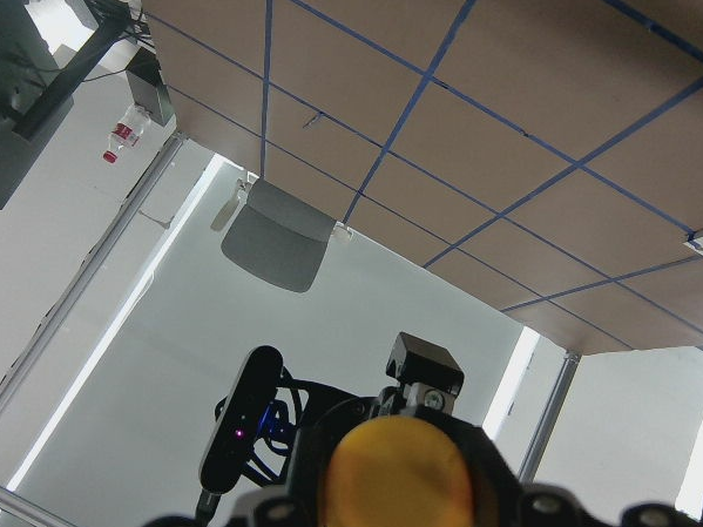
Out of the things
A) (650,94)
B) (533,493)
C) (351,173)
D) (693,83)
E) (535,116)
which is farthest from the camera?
(351,173)

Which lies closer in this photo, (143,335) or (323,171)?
(323,171)

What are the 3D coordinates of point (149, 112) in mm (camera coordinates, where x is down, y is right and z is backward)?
(-384, -511, -1376)

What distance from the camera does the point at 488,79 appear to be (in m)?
0.68

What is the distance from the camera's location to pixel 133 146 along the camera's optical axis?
139.3 centimetres

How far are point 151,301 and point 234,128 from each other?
4.485 ft

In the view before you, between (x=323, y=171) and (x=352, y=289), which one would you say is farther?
(x=352, y=289)

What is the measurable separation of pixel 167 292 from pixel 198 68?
59.35 inches

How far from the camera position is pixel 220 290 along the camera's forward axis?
2381mm

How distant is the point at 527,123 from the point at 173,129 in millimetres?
1059

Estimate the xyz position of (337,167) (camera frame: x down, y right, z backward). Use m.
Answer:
(-0.201, -0.029, -1.130)

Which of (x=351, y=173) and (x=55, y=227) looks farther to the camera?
(x=55, y=227)

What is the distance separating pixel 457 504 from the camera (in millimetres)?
136

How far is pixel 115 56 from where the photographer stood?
1.25 meters

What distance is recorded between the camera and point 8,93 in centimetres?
104.3

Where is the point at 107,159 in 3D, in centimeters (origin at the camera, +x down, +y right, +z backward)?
(-26.3, -61.5, -137.0)

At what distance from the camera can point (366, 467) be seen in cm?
13.8

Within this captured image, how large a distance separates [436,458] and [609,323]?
1.18 metres

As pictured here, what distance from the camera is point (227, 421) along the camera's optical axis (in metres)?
0.31

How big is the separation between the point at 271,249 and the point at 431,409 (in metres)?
2.18

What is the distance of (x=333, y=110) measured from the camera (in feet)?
3.04

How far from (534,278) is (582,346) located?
372 mm

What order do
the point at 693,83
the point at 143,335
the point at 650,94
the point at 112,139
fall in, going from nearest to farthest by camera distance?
the point at 693,83
the point at 650,94
the point at 112,139
the point at 143,335
